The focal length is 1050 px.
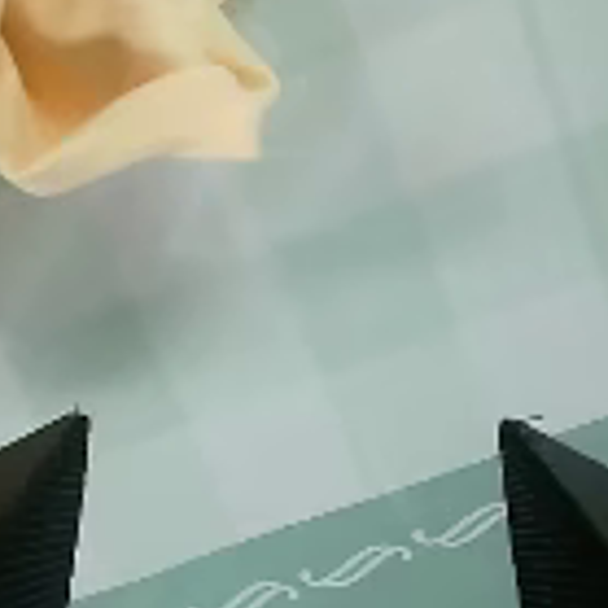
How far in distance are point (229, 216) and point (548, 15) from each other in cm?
9.3

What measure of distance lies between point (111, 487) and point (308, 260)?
0.281 feet

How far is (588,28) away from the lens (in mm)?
255

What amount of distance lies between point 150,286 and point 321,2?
8.5cm

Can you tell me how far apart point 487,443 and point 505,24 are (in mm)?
111

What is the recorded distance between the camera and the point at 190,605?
305 mm

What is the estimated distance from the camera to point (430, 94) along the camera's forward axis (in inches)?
10.26

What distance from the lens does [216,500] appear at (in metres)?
0.294

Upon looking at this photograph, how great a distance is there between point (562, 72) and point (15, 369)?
162mm

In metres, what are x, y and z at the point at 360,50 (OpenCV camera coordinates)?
(0.014, -0.063, 0.258)

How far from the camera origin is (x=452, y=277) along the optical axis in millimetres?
274

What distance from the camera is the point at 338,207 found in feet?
0.883

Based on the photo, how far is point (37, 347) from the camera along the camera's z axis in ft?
0.926

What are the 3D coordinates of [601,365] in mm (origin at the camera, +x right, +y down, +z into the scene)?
(79, 16, 280)

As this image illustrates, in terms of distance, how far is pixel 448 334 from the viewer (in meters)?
0.279

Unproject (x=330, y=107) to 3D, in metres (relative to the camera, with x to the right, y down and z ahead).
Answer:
(0.007, -0.049, 0.262)

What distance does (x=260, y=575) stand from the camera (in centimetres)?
30.1

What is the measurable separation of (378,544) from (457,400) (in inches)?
1.90
